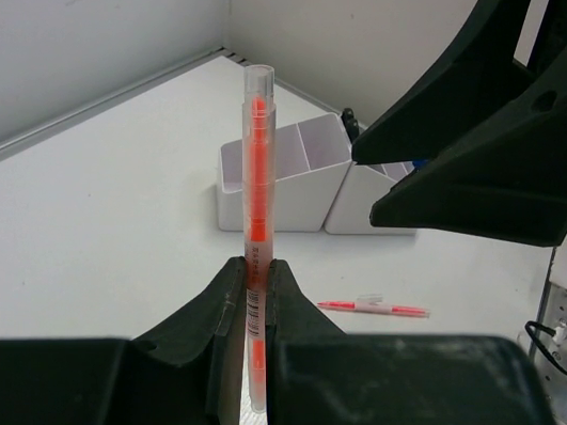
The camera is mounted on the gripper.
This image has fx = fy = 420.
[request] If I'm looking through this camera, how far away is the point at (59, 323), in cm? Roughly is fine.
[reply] 42
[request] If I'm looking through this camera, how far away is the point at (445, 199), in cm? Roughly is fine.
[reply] 18
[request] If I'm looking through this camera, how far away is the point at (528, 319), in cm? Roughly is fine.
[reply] 55
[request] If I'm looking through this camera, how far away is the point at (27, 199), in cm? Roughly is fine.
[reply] 51
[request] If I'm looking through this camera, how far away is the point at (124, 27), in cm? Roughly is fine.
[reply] 69
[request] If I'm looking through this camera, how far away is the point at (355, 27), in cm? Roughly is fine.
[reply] 76
